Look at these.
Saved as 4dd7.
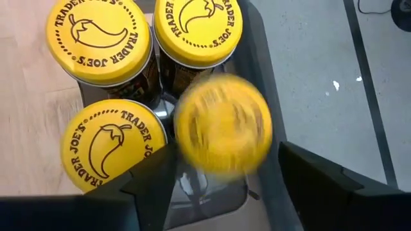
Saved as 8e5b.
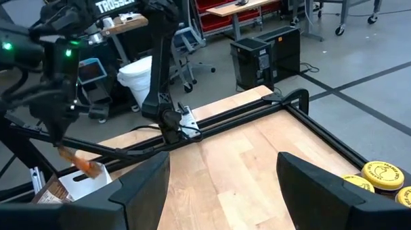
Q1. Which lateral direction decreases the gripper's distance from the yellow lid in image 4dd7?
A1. left

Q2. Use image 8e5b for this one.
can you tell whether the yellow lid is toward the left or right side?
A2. right

